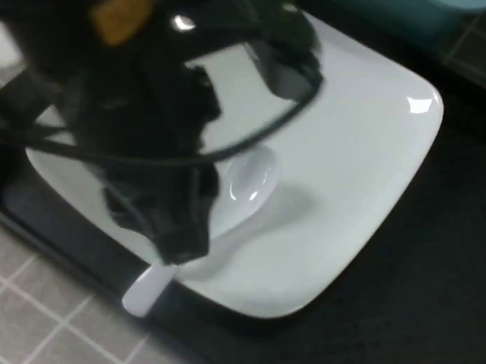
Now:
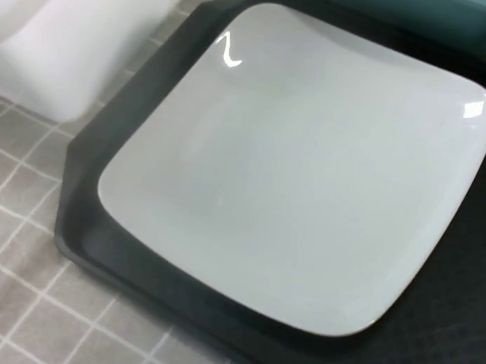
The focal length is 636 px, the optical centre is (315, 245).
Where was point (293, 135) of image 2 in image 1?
[238, 109]
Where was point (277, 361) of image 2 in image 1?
[198, 338]
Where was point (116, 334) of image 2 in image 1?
[31, 295]
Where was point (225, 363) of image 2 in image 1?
[145, 336]
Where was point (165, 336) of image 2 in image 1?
[84, 302]
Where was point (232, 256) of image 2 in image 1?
hidden
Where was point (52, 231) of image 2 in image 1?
out of view
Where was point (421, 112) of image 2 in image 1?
[370, 103]
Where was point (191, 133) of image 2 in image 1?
hidden
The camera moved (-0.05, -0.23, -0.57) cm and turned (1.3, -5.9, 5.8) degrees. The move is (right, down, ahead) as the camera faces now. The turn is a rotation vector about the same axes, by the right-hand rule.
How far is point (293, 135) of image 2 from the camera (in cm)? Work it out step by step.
Match in image 1: (238, 109)
Lens distortion: small
Without the rotation = (238, 109) rotated by (-1.3, 5.9, -5.8) degrees = (292, 130)
Disparity in y = 130 - 135 = -5 px, too small to triangulate
Depth: about 49.8 cm
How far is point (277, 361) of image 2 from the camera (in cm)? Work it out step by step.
Match in image 1: (198, 338)
Lens distortion: small
Without the rotation = (198, 338) rotated by (-1.3, 5.9, -5.8) degrees = (275, 359)
Disparity in x = 275 - 277 = -2 px, too small to triangulate
Depth: about 41.7 cm
